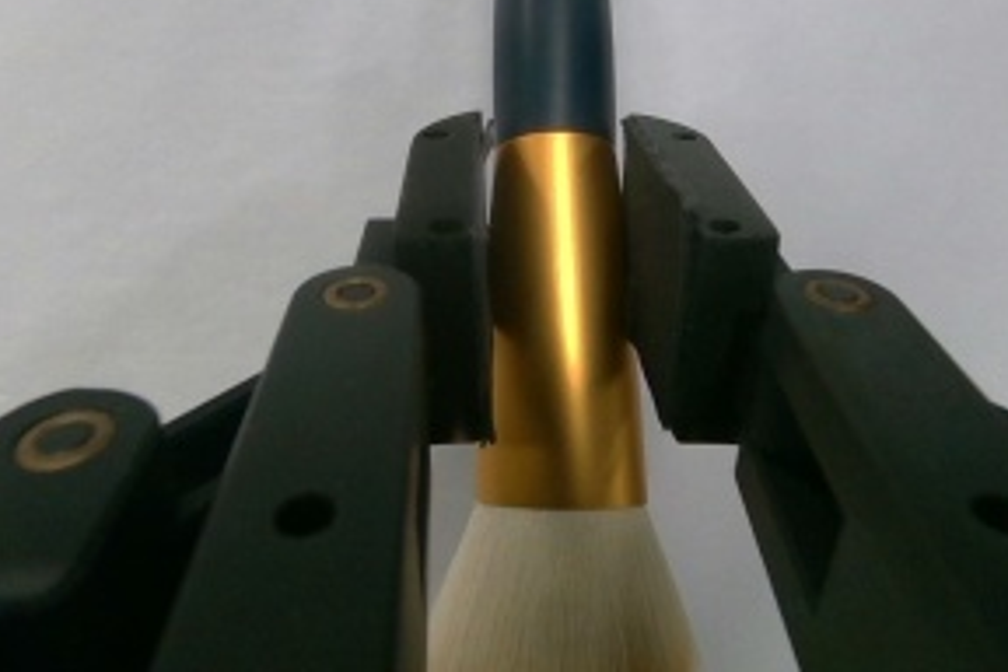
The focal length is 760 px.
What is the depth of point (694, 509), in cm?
13.7
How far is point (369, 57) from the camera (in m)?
0.14
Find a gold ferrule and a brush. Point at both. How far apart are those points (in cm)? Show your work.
Gold ferrule: pixel (558, 463), depth ≈ 8.8 cm
Brush: pixel (558, 600), depth ≈ 8.0 cm
Offset across the image ≈ 1.2 cm
Depth offset = 8.8 - 8.0 = 0.8 cm
Distance = sqrt(offset across the image^2 + depth offset^2) = sqrt(1.2^2 + 0.8^2) = 1.4 cm
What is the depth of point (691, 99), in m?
0.14
